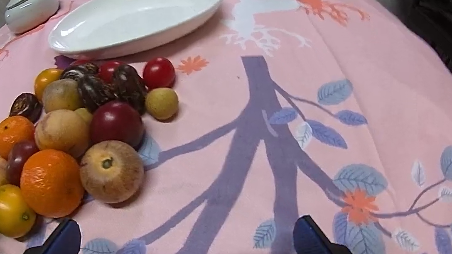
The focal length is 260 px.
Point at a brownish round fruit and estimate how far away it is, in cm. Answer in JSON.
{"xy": [111, 168], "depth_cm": 15.2}
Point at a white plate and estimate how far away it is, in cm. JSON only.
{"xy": [141, 16], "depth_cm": 35.0}
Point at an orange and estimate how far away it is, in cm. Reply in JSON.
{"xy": [51, 187], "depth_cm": 14.2}
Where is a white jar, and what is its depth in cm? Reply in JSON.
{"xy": [35, 3], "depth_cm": 42.5}
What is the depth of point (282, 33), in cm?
26.7
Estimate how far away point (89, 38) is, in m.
0.331
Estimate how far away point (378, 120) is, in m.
0.171
